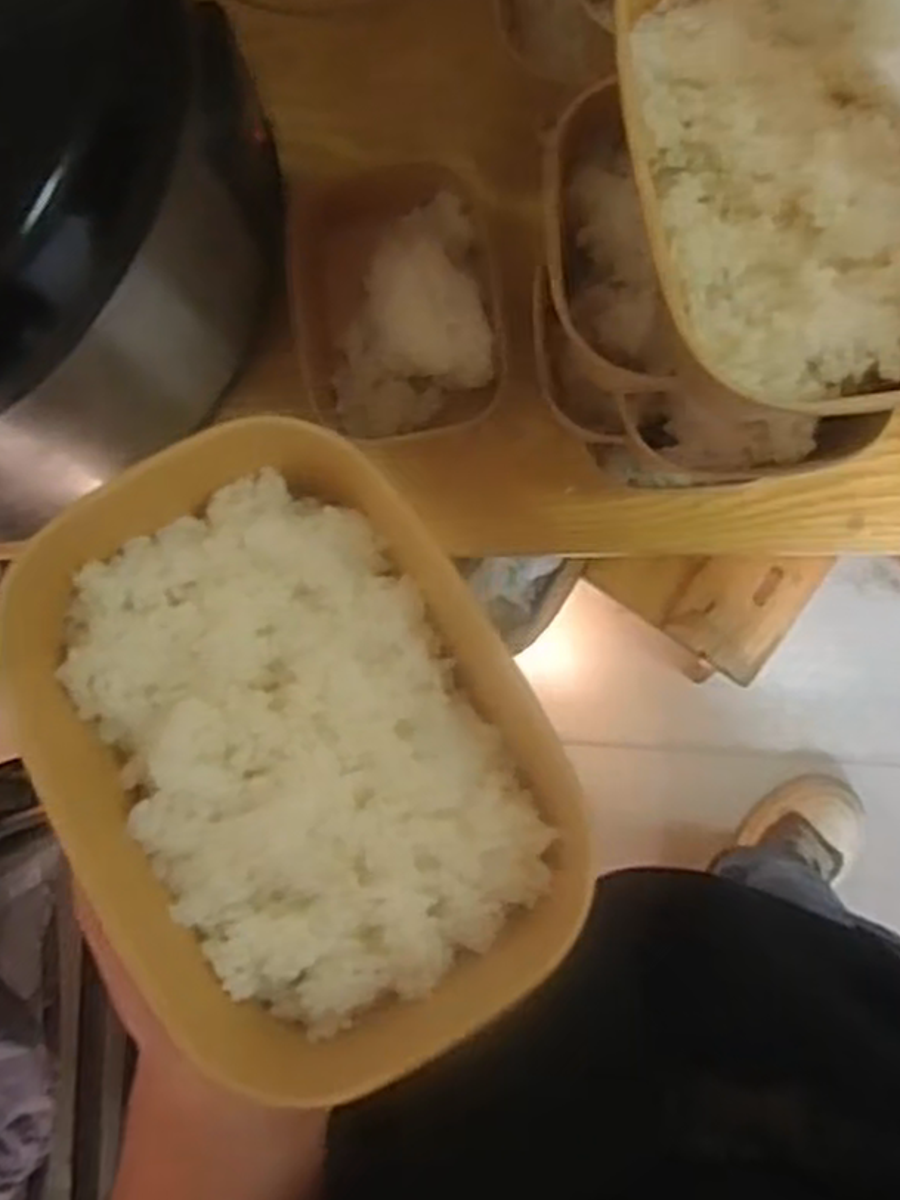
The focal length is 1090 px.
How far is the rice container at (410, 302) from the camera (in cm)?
66.6
